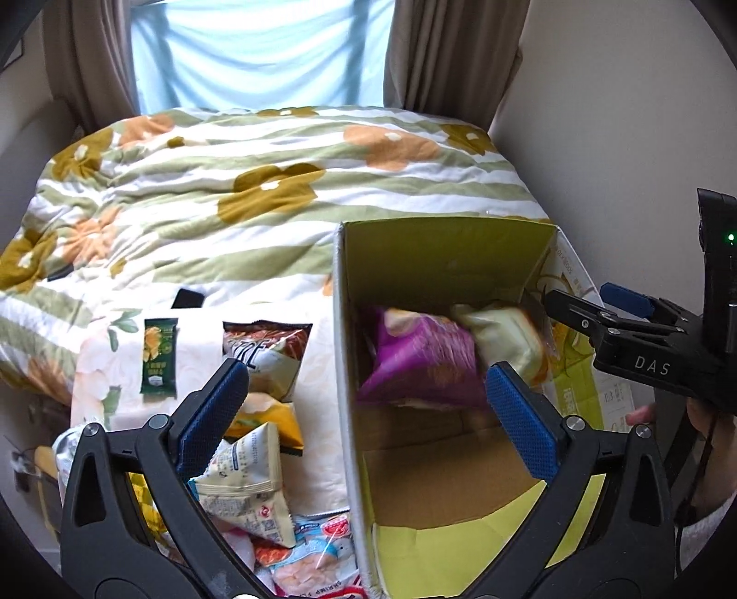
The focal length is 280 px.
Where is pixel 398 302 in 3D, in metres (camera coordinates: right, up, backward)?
(0.034, -0.023, -0.323)

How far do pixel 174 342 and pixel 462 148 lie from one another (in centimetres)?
101.3

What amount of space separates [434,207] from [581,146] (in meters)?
0.598

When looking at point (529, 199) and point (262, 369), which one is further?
point (529, 199)

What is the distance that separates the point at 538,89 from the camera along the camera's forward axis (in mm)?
794

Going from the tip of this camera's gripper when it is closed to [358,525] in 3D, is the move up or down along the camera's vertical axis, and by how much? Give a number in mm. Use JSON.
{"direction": "down", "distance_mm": 102}

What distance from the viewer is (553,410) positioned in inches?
2.76

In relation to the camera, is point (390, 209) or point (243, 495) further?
point (390, 209)

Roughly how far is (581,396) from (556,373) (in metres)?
0.046

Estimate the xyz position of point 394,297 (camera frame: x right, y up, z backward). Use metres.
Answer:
(0.028, -0.018, -0.314)

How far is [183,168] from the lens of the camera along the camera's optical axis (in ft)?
2.220

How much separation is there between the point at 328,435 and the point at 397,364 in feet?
0.389

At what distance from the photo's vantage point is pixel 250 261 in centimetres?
55.7

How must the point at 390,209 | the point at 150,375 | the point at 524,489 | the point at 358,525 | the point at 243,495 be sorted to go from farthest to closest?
the point at 390,209, the point at 150,375, the point at 524,489, the point at 243,495, the point at 358,525

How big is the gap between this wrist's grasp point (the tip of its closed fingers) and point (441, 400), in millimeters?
129

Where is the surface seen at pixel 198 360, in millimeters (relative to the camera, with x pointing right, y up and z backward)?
(-194, -90, -275)

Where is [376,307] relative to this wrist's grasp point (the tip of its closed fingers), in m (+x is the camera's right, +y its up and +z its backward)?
(0.006, 0.013, -0.109)

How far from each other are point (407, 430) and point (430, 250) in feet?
0.596

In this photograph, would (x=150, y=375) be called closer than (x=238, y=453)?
No

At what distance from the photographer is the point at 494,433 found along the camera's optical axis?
10.05 inches

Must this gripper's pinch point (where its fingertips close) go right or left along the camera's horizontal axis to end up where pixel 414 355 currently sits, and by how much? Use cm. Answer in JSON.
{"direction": "right", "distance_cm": 3.5}

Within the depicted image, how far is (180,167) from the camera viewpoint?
0.675m

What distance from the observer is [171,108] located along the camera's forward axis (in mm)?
978

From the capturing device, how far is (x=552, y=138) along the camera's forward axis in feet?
2.621

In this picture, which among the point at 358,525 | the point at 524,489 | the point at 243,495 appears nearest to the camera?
the point at 358,525

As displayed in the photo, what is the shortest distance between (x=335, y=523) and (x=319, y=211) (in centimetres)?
60.7

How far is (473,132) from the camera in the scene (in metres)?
1.001
